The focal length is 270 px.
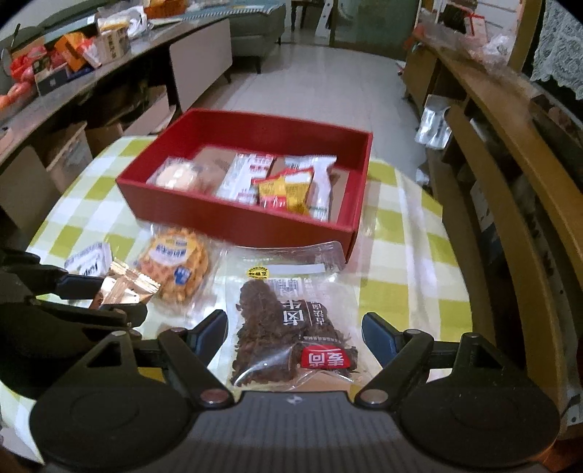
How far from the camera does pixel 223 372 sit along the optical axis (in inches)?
8.71

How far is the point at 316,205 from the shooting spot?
0.31 meters

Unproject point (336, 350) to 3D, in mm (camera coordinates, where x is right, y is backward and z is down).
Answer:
(21, -126, 47)

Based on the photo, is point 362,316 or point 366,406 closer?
point 366,406

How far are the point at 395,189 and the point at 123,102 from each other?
79.5 centimetres

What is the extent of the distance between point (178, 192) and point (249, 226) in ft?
0.27

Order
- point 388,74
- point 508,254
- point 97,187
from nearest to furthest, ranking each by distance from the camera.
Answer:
point 508,254, point 97,187, point 388,74

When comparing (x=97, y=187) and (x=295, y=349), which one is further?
(x=97, y=187)

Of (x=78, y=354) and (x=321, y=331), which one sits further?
(x=321, y=331)

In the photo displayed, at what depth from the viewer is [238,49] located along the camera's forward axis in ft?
3.59

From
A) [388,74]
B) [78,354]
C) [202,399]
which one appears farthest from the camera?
[388,74]

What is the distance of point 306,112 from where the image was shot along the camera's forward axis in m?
1.01

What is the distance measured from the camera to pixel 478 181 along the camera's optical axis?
41.6cm

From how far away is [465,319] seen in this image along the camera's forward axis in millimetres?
269

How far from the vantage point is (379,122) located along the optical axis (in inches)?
39.34

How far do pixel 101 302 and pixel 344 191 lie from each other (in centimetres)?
30.6

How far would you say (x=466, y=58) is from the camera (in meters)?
0.58

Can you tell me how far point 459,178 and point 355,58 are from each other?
1.58 m

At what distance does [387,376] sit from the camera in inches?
2.51

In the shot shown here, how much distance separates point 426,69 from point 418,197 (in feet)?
2.72

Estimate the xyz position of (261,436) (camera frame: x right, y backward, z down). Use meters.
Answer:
(-0.006, -0.044, 0.035)

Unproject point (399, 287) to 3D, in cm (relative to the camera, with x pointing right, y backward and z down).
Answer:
(11.2, -27.3, 3.6)

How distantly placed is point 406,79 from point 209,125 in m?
1.17
